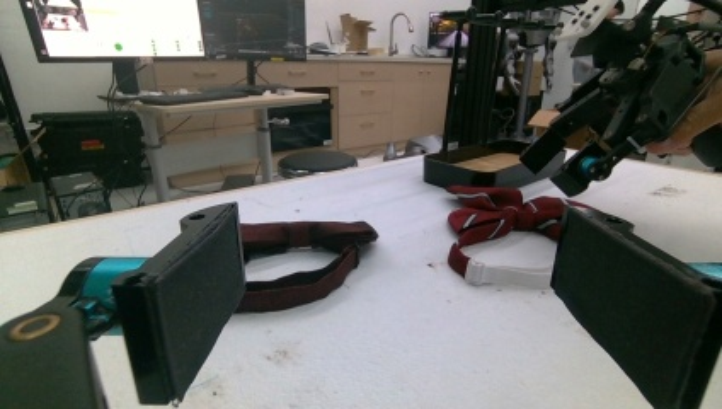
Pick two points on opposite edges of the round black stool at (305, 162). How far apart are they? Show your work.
Actual span ~ 30.8 cm
Edge pixels: (278, 167), (352, 155)
Span in the image = sqrt((352 - 278)**2 + (167 - 155)**2) = 75 px
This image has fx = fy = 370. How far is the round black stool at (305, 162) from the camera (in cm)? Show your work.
Distance from the camera = focal length * actual span / span in the image = 370 * 30.8 / 75 = 151.9 cm
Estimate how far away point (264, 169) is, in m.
2.061
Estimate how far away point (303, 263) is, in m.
0.269
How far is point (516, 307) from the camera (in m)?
0.221
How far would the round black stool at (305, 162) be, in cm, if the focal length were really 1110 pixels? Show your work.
Distance from the camera = focal length * actual span / span in the image = 1110 * 30.8 / 75 = 455.8 cm
